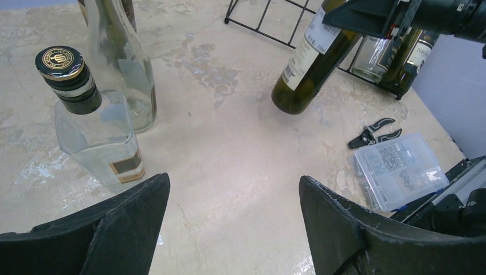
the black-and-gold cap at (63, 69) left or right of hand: Left.
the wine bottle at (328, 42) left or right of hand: Right.
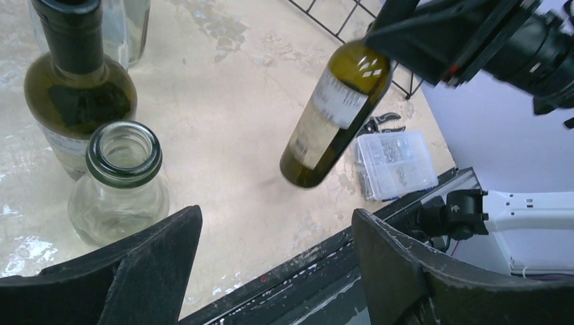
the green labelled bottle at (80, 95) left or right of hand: Left.
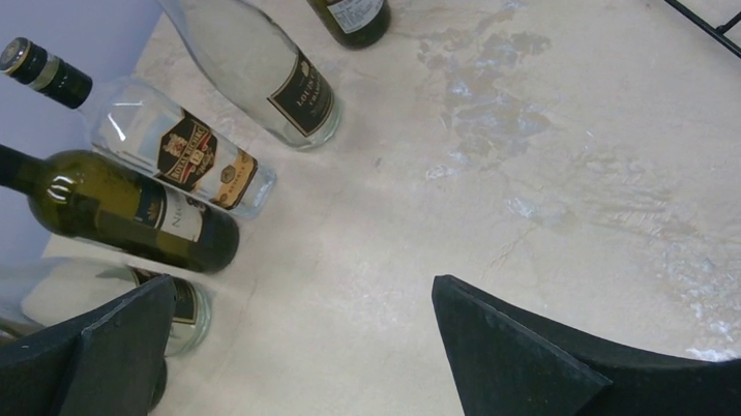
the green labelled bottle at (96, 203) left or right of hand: Left.
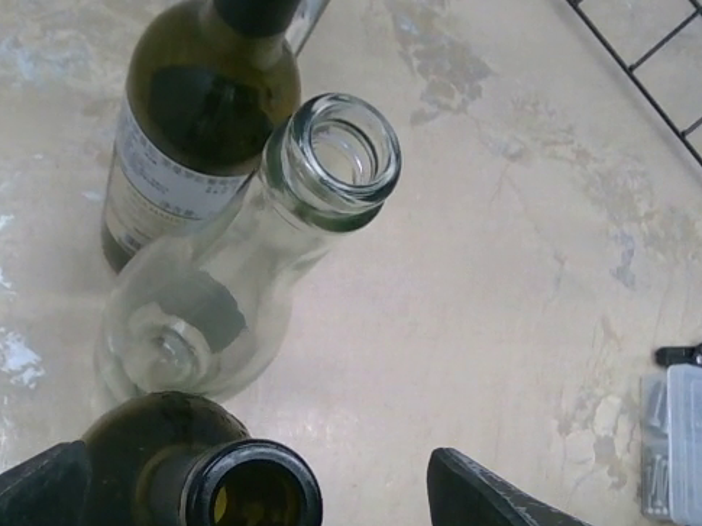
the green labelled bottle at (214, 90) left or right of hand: Left.
